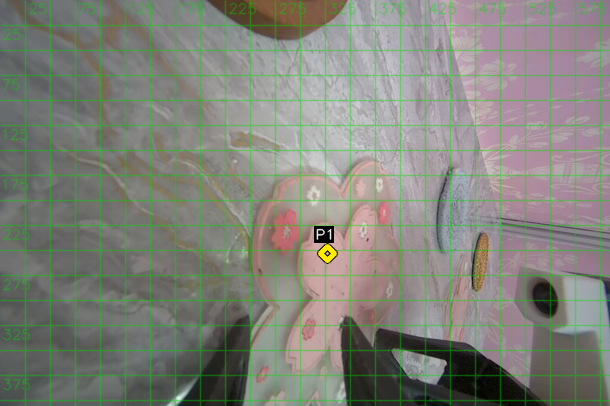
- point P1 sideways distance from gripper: right: 2.0 centimetres
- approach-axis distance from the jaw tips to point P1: 4.3 centimetres
